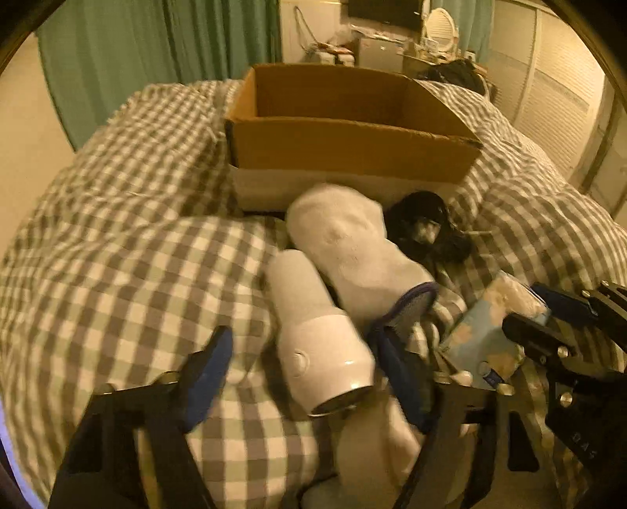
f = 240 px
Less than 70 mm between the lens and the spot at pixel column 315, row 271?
No.
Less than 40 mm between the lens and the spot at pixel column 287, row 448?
No.
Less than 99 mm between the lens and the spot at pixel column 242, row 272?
No.
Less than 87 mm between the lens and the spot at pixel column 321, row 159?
No.
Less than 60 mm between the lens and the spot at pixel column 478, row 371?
No.
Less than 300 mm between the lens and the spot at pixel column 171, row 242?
Yes.
